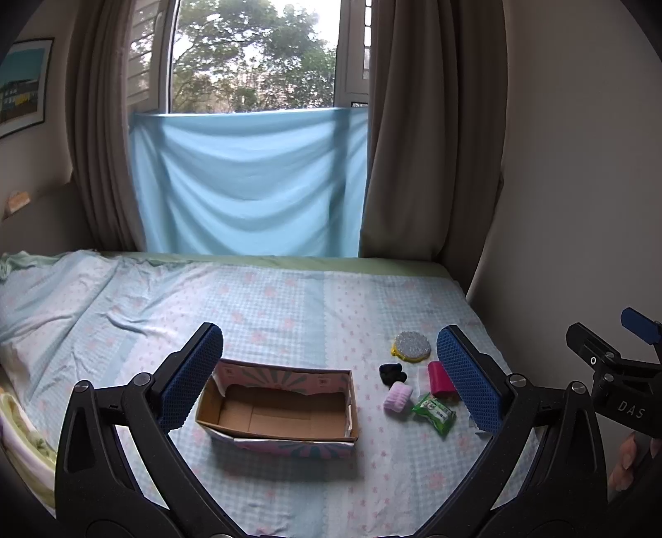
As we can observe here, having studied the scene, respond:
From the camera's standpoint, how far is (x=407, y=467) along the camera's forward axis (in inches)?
14.95

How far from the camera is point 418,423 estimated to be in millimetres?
477

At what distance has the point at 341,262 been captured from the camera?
106.6cm

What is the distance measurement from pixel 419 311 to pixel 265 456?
64.6 cm

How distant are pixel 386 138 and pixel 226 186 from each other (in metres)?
0.77

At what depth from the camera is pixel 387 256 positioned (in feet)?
3.69

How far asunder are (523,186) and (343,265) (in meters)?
0.79

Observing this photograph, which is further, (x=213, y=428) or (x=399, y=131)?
(x=399, y=131)

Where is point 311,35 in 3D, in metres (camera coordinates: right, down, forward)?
(-0.094, -0.980, 0.838)

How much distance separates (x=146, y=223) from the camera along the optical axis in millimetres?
1153

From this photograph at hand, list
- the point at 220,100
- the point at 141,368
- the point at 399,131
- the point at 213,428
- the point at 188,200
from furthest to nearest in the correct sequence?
the point at 188,200 > the point at 220,100 > the point at 399,131 > the point at 141,368 > the point at 213,428

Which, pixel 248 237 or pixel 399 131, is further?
pixel 248 237

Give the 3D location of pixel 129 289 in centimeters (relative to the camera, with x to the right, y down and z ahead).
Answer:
(-83.0, 15.0, 79.8)

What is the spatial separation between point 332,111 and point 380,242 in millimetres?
616

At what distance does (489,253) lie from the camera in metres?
0.96

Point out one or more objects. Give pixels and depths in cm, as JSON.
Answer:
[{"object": "bed", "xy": [269, 302], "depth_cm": 83.2}, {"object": "light blue cloth", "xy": [248, 182], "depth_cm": 113.6}, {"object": "open cardboard box", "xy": [281, 408], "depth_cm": 50.9}]

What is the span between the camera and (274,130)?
1.03 metres

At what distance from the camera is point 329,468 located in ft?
1.26
